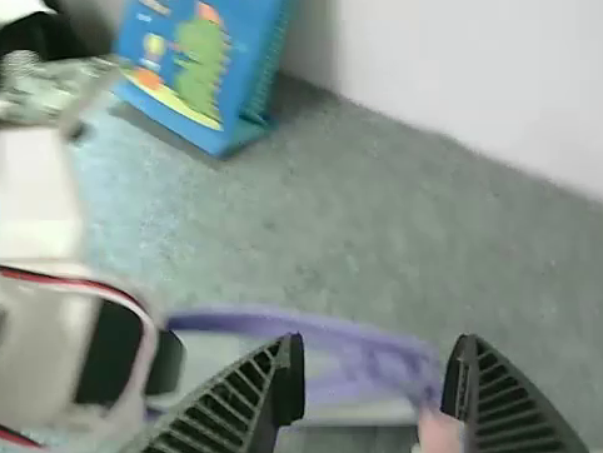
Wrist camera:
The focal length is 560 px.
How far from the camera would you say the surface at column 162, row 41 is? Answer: 62.3 centimeters.
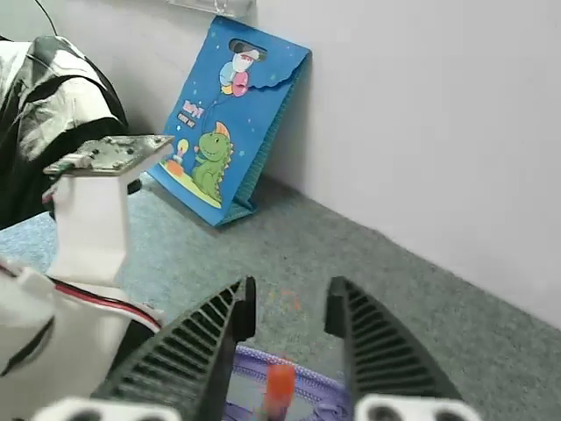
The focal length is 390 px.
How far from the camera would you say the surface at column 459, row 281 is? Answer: 48.0 centimeters.
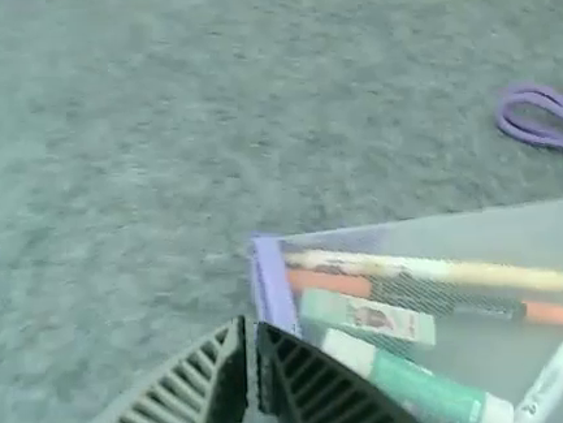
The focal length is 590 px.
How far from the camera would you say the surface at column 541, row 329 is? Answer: 27.3 centimeters.
